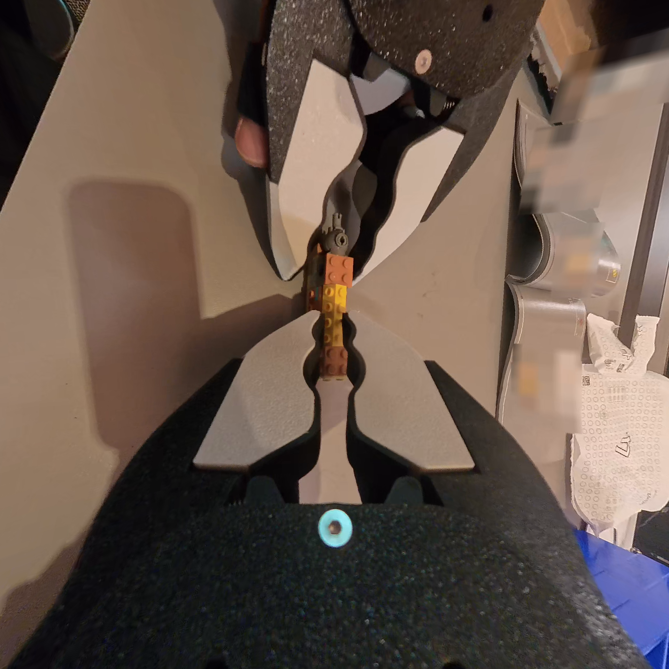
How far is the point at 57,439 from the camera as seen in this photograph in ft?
0.406

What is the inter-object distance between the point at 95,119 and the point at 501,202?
28.9cm

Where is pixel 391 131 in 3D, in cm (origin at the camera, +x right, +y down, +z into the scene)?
(2.7, -9.9, 13.6)

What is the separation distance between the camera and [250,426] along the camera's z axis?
0.237 ft

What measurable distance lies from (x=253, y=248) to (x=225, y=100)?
3.02 inches

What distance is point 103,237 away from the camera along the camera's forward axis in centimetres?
12.8

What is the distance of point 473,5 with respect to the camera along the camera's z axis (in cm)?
8.9

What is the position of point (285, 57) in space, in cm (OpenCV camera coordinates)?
(-1.5, -8.6, 8.7)

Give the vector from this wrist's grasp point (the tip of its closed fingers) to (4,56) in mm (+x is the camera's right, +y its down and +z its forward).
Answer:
(-182, -144, 11)

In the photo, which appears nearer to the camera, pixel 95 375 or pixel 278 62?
pixel 278 62

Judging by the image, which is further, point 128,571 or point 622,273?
point 622,273

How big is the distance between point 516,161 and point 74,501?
1.276 feet

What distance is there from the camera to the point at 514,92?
254 mm

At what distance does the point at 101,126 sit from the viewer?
0.126 m

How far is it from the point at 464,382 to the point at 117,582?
0.248 m

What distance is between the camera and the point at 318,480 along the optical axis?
184 millimetres

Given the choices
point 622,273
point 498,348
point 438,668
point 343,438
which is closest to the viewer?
point 438,668

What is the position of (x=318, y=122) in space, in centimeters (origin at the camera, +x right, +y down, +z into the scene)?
(-0.6, -7.7, 10.2)

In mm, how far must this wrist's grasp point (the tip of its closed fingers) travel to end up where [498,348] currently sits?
196

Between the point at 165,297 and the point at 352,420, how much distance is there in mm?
118

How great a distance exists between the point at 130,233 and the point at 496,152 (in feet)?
0.945

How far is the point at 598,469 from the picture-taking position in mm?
323

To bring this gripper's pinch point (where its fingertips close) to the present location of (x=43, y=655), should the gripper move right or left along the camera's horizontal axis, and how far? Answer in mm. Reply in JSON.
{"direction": "left", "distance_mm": 40}

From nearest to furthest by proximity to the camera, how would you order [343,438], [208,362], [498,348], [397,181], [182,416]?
[182,416] < [397,181] < [208,362] < [343,438] < [498,348]

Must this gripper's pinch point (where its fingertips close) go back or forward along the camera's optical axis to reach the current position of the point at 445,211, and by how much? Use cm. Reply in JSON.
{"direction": "forward", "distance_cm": 7.9}

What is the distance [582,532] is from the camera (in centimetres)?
34.0
